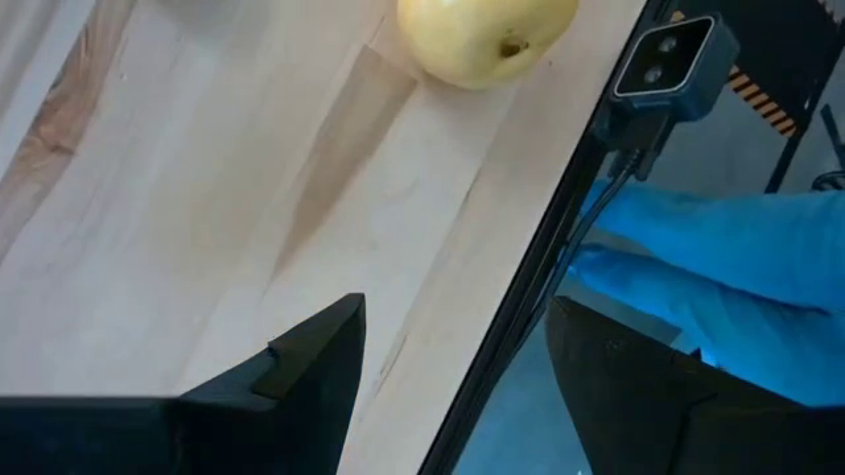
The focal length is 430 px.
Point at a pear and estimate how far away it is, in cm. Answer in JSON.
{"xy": [485, 32], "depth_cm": 15.8}
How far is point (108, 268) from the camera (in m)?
0.174
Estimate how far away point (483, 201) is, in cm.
23.1
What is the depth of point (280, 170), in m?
0.192
